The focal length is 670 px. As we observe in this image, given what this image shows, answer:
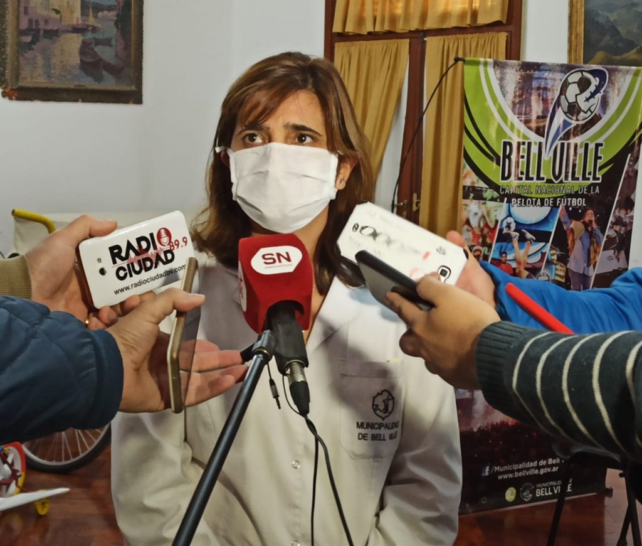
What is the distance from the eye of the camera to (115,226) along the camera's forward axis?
113 cm

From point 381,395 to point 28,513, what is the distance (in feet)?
7.30

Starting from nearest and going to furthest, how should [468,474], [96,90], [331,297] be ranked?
[331,297] < [468,474] < [96,90]

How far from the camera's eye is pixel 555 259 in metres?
2.70

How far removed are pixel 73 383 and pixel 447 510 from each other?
29.7 inches

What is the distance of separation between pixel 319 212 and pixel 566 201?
1.71 metres

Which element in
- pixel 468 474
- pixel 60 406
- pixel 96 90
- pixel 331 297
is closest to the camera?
pixel 60 406

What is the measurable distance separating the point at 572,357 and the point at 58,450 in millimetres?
3187

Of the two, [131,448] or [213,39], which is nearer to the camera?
[131,448]

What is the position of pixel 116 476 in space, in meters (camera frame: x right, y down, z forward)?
(-0.37, 0.37, 1.21)

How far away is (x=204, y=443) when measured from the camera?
3.98ft

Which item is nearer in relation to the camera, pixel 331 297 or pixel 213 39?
pixel 331 297

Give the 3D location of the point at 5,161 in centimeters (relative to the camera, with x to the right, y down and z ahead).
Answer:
(-189, -67, 399)

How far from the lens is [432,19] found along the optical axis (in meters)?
4.37

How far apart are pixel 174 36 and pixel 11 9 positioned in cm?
99

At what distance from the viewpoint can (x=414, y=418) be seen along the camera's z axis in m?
1.23

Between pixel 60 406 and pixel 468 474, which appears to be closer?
pixel 60 406

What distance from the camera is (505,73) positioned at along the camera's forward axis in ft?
8.87

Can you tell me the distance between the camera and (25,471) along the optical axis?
2941 mm

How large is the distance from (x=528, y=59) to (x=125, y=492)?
3.85m

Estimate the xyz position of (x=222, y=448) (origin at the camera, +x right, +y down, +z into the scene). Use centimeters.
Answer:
(-9, 16, 60)

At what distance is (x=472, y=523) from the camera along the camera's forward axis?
9.30 ft

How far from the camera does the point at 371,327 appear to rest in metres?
1.28
